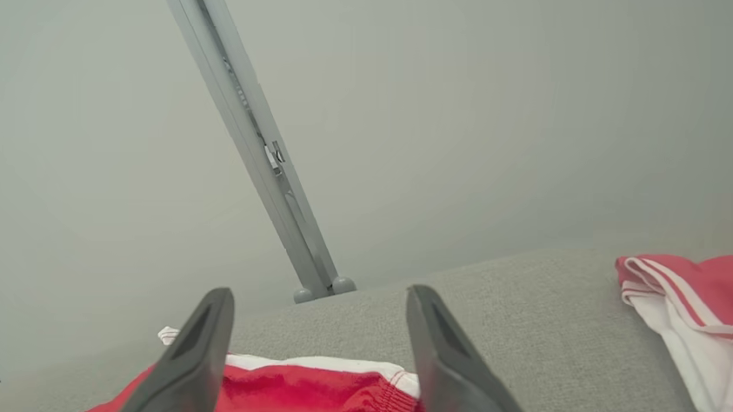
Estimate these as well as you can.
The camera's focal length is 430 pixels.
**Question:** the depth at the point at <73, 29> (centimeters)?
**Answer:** about 64.9 cm

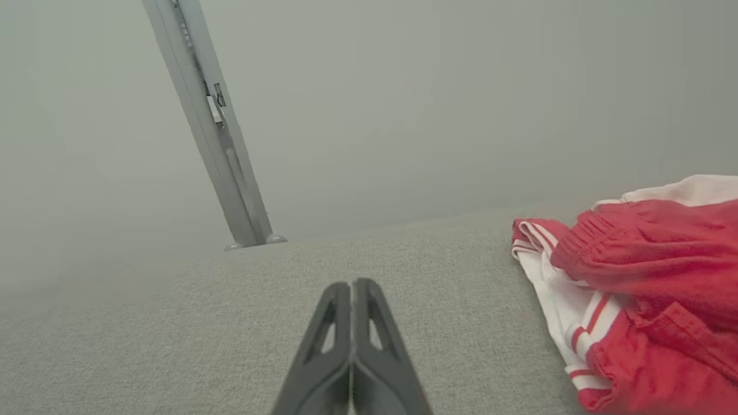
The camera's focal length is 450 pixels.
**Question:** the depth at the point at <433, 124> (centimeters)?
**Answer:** about 69.2 cm

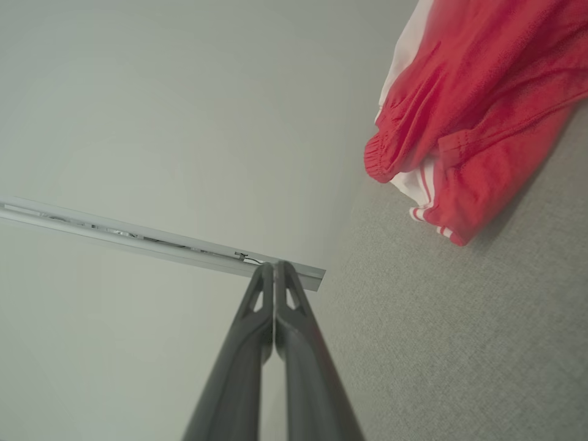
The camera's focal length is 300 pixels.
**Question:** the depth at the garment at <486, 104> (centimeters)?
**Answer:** about 21.6 cm

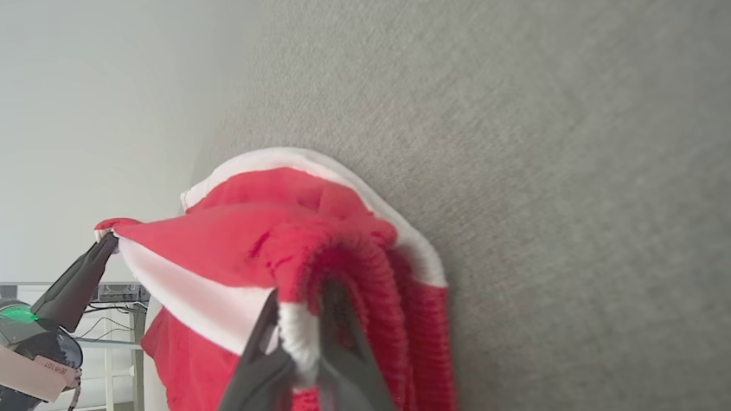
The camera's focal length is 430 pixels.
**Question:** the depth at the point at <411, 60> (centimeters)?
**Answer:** about 15.6 cm

